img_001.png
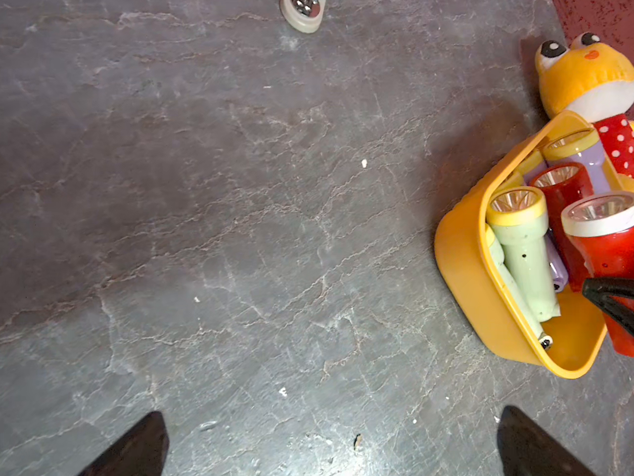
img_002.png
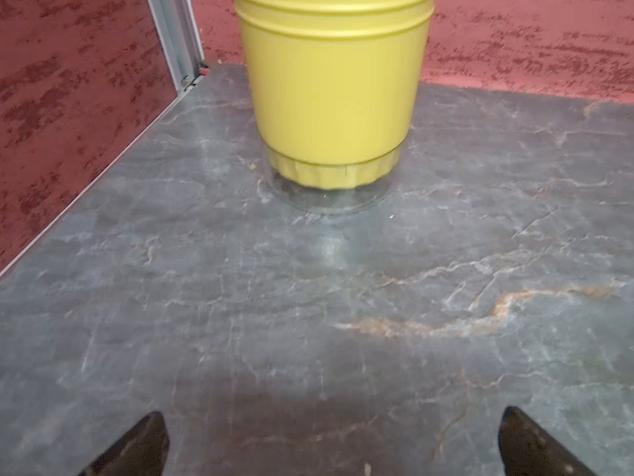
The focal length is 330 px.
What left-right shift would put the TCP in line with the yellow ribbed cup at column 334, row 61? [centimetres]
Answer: Right by 0.1 cm
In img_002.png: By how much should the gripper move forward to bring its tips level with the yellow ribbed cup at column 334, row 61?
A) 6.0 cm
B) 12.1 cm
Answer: B
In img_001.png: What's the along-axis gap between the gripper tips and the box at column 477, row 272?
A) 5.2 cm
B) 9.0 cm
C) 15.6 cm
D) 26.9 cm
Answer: C
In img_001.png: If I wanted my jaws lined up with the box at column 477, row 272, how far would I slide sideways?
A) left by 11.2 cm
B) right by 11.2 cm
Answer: B
